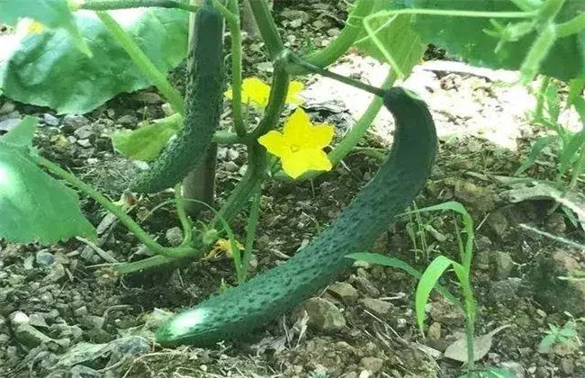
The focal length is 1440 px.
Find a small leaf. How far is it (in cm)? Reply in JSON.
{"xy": [402, 267], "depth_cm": 94.6}
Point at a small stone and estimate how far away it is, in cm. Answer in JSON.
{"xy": [324, 315], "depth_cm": 102.8}
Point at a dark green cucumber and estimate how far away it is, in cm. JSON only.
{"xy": [327, 244], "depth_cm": 100.8}
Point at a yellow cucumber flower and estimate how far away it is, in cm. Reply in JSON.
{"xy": [263, 93], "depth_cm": 108.7}
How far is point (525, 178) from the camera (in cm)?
116.4
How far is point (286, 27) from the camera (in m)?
1.387
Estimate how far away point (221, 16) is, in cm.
97.0
